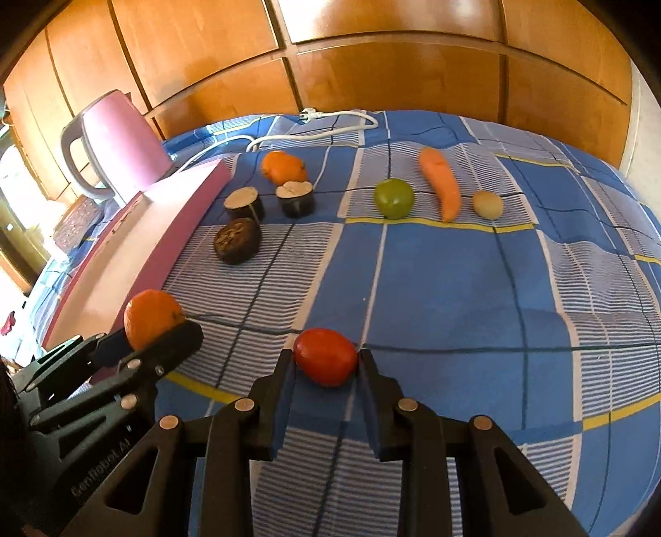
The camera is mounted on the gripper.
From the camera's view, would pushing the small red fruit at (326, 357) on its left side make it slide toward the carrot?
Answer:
yes
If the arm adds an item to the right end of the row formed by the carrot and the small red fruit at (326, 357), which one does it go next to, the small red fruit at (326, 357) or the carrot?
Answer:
the carrot
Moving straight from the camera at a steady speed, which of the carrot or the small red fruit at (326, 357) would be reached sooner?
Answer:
the small red fruit
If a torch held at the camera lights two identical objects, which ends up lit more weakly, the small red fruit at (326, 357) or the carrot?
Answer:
the carrot
